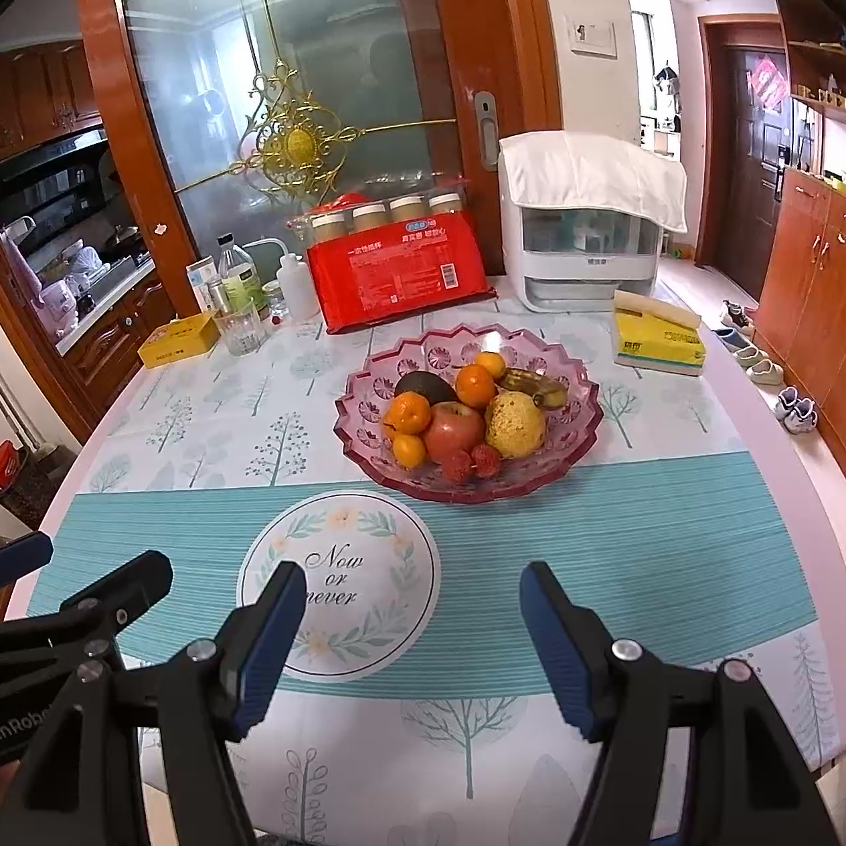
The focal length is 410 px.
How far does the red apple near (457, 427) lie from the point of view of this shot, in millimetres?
404 millimetres
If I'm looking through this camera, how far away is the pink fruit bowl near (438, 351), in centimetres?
51.0 centimetres
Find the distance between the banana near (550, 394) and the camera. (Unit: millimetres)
358 millimetres
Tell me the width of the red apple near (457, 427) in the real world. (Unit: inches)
2.5 inches
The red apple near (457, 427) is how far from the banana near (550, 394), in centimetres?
9.8 centimetres
